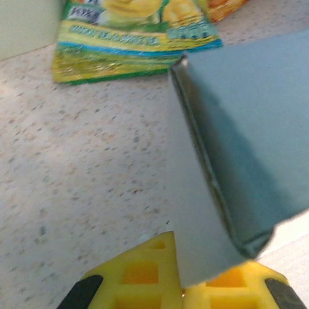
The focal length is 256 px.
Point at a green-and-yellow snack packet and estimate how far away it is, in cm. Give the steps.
Position in the image: (134, 39)
Edges: (57, 42), (222, 42)
Apparent span = 222 − 57 = 165 px
True span ≈ 12.5 cm
Depth = focal length × true span ÷ apparent span = 256 × 12.5 ÷ 165 = 19.4 cm
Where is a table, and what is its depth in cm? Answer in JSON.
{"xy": [55, 170], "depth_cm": 17.3}
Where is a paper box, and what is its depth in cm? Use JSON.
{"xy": [285, 124], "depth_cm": 5.0}
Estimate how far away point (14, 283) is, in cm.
14.6
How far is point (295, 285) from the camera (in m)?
0.157
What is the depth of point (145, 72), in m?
0.201
